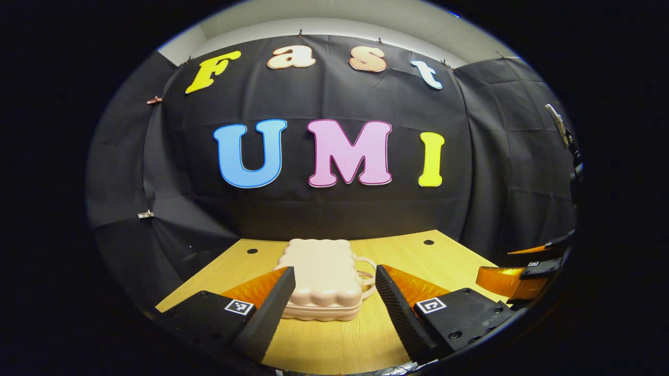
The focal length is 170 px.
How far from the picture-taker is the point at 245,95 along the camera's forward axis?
58.9 centimetres

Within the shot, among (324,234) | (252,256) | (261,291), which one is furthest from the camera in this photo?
(324,234)

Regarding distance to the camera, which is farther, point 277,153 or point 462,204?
point 462,204

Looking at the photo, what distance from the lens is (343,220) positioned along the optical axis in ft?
2.551

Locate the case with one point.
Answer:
[323,279]

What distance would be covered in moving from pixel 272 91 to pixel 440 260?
3.671 feet

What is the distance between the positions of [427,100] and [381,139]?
417mm

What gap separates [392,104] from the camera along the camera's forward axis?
2.191 feet

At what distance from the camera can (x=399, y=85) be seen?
0.649 meters

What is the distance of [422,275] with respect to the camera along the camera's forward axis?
1.519 feet

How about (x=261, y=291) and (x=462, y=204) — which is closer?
(x=261, y=291)

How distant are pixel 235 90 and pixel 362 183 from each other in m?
0.822

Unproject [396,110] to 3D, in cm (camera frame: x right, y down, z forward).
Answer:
(30.1, -43.5, 67.5)

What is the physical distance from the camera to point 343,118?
663 millimetres

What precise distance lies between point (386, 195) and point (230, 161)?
2.432 feet

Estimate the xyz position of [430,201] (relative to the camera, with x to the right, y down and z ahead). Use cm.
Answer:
(52.2, 6.2, 79.3)

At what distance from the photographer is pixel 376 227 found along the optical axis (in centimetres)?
80.7

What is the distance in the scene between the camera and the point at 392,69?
2.054ft
